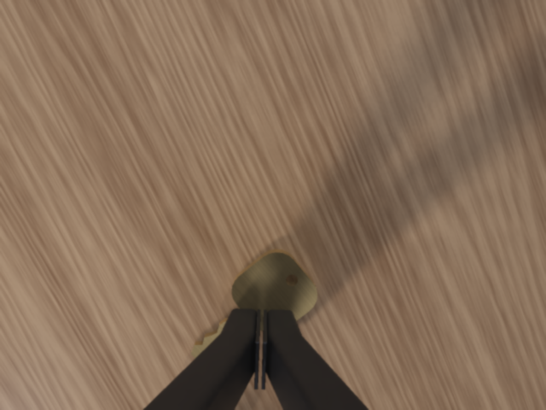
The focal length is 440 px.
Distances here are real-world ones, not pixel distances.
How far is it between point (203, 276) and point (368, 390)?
0.073 m

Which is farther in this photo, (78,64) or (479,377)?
(479,377)

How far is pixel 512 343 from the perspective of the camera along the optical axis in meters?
0.156

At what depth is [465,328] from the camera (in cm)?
15.4

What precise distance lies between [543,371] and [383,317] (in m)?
0.063

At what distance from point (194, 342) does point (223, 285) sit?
2.3cm

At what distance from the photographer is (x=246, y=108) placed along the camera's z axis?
0.138 m

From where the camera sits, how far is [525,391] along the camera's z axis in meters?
0.159

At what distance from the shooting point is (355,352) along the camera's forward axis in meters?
0.155

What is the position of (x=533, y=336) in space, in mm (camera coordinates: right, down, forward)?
(93, 47, 155)

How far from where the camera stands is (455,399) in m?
0.159

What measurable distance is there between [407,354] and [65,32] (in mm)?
155

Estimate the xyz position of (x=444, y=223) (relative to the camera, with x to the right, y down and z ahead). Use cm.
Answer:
(5.8, 0.6, 14.7)

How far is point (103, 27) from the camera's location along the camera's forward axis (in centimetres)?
13.3

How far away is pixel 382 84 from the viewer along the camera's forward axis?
0.452ft
